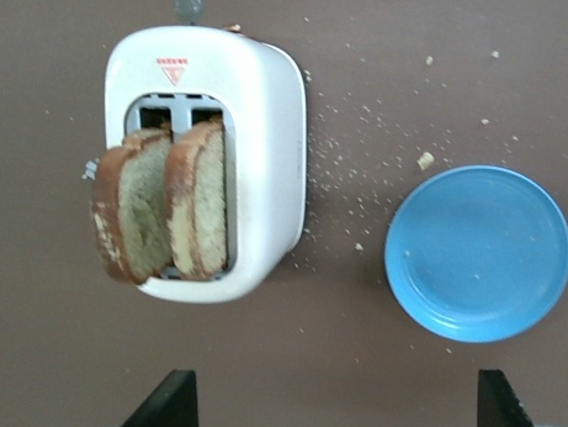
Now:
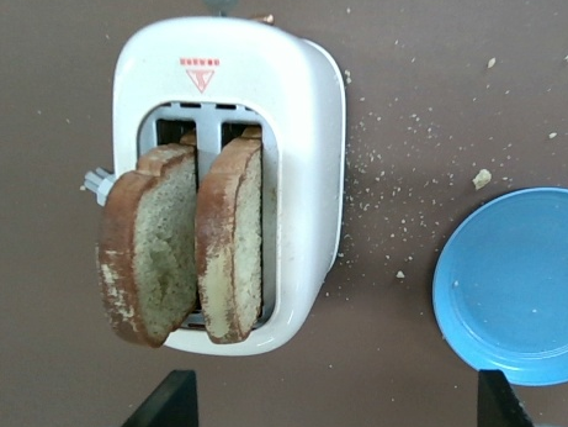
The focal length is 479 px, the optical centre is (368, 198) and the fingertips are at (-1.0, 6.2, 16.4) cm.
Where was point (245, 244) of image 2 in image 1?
[209, 204]
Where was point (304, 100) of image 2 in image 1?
[256, 89]
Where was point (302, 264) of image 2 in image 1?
[259, 224]
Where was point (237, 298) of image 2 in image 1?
[199, 240]
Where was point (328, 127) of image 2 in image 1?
[283, 114]
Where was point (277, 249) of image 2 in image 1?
[237, 211]
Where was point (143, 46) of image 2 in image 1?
[128, 50]
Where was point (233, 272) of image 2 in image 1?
[194, 218]
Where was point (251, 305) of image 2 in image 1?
[215, 254]
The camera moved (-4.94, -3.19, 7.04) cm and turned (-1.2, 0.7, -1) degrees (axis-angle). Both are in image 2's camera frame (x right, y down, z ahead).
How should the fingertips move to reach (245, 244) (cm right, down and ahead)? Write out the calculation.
In image 1: (209, 204)
Lens distortion: small
With the camera's turn undone = (209, 204) rotated by (1.2, -0.7, 1) degrees = (202, 191)
Disparity in y = 191 - 244 = -53 px
Pixels from centre = 191 - 198 = -7 px
Depth = (focal length * move down - pixels from centre * move ahead) / disparity = (479 * (-3.19) - (-7) * 7.04) / (-53) = (-1528.01 - (-49.28)) / (-53) = -1478.73 / (-53) = 27.9 cm
Right of the camera = (x - centre x) * depth / focal length = (245 - 368) * 27.9 / 479 = -7.2 cm
Down from the camera = (y - centre y) * depth / focal length = (244 - 198) * 27.9 / 479 = 2.7 cm
From the fingertips = (right, down, depth) - fingertips = (-7.2, 2.7, 27.9) - (-1.0, 6.2, 16.4) = (-6.2, -3.5, 11.5) cm
Between the fingers? no
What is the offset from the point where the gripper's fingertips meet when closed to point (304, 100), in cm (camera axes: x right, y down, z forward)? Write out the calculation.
In image 1: (256, 89)
Lens distortion: small
With the camera's turn undone = (256, 89) rotated by (1.2, -0.7, 1) degrees = (251, 76)
Disparity in x = 251 - 304 = -53 px
Pixels from centre = 251 - 368 = -117 px
Depth = (focal length * move right - pixels from centre * move ahead) / disparity = (479 * (-4.94) - (-117) * 7.04) / (-53) = (-2366.26 - (-823.68)) / (-53) = -1542.58 / (-53) = 29.1 cm
Right of the camera = (x - centre x) * depth / focal length = (304 - 368) * 29.1 / 479 = -3.9 cm
Down from the camera = (y - centre y) * depth / focal length = (100 - 198) * 29.1 / 479 = -6.0 cm
From the fingertips = (right, down, depth) - fingertips = (-3.9, -6.0, 29.1) - (-1.0, 6.2, 16.4) = (-2.9, -12.2, 12.7) cm
Between the fingers? no
